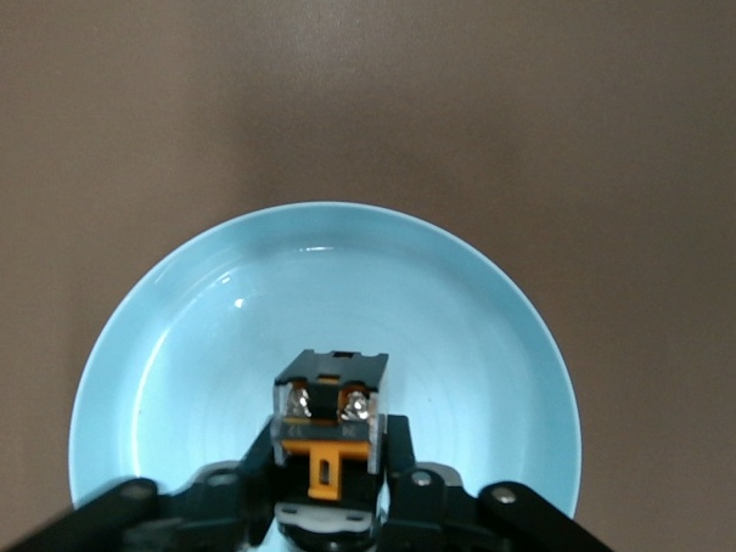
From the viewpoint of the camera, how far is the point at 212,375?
18.3cm

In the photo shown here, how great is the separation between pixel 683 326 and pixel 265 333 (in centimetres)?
17.1

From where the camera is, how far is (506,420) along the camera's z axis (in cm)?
18.4

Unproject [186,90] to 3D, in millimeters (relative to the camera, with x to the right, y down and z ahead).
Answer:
(-73, -74, 188)

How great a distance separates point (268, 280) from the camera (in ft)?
0.599

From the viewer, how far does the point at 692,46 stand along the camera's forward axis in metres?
0.193

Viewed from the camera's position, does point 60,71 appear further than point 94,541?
Yes

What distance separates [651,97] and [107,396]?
245 mm

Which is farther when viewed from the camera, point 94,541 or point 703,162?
point 703,162

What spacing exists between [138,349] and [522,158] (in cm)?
16.9

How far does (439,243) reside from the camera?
17.4 cm

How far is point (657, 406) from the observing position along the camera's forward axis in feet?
0.636

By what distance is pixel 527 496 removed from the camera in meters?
0.108

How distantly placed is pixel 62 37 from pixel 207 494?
186 mm

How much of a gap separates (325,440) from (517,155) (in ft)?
0.452

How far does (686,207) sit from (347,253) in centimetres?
14.1

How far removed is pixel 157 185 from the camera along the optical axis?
188 millimetres

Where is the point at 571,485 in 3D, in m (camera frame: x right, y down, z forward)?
(0.075, 0.077, 0.172)

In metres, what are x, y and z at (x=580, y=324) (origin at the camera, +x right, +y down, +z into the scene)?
(0.087, 0.020, 0.193)

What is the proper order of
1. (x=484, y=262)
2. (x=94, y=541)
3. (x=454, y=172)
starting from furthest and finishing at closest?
1. (x=454, y=172)
2. (x=484, y=262)
3. (x=94, y=541)

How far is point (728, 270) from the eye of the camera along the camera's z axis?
194mm

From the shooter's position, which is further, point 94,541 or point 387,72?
point 387,72

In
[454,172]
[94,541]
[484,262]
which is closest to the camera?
[94,541]
